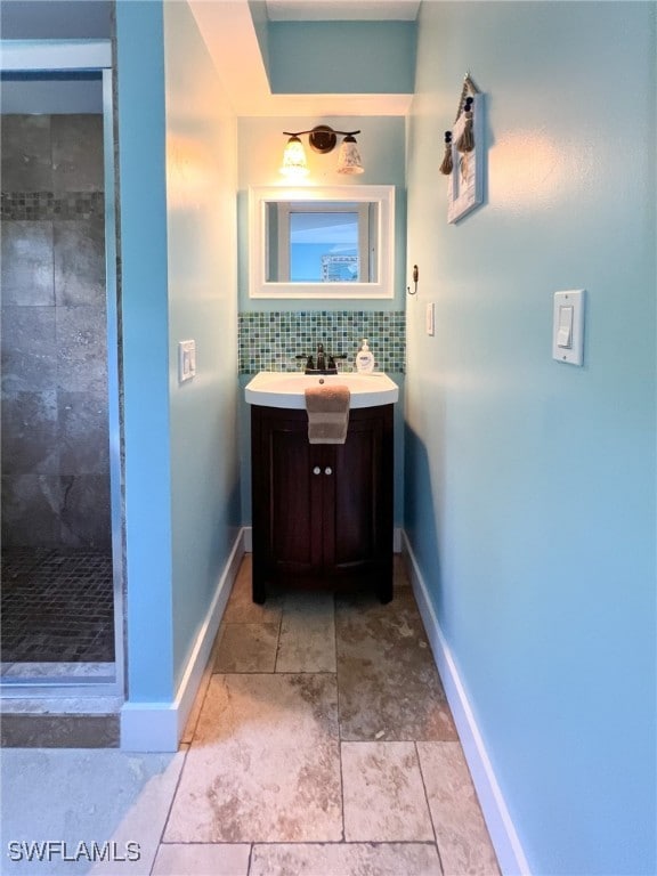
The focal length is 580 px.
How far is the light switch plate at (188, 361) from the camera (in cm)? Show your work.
Edges: (186, 340), (187, 382)
Real span ≈ 12.4 cm
Apparent span = sqrt((187 - 186)^2 + (382 - 340)^2) = 42 px
Distance from the camera = focal length * real span / apparent span = 580 * 12.4 / 42 = 171.2 cm
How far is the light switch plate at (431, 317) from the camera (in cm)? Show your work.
Edges: (431, 302), (430, 336)
Real span ≈ 12.5 cm
Apparent span = sqrt((431 - 430)^2 + (336 - 302)^2) = 34 px
Distance from the camera = focal length * real span / apparent span = 580 * 12.5 / 34 = 213.2 cm
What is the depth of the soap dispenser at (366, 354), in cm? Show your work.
Edges: (365, 338), (365, 374)
Real span ≈ 16.9 cm
Apparent span = 374 - 338 = 36 px
Distance from the camera = focal length * real span / apparent span = 580 * 16.9 / 36 = 272.3 cm
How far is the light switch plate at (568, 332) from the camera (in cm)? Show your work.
Edges: (569, 290), (567, 364)
Real span ≈ 11.5 cm
Apparent span = sqrt((569 - 567)^2 + (364 - 290)^2) = 74 px
Distance from the camera = focal length * real span / apparent span = 580 * 11.5 / 74 = 90.1 cm
